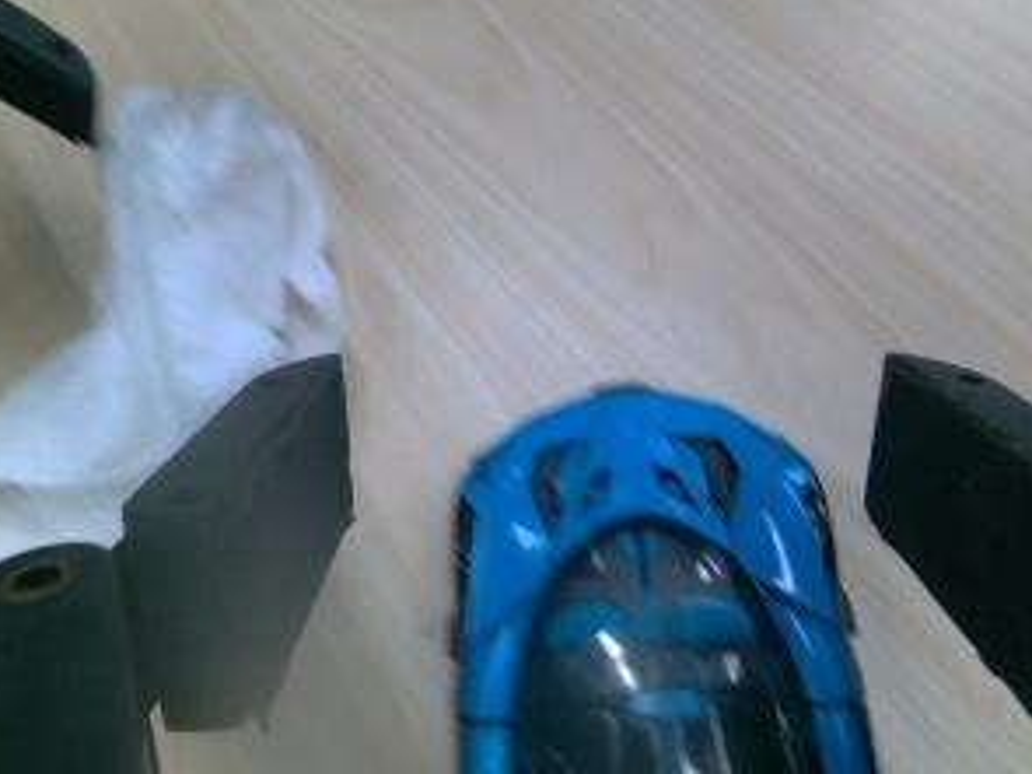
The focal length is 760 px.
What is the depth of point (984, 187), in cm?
19.5
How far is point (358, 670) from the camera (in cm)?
14.6
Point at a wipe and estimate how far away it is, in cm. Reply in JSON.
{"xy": [218, 288], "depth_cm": 16.1}
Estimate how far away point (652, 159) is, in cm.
21.0
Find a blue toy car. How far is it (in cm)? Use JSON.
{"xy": [655, 660], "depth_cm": 10.9}
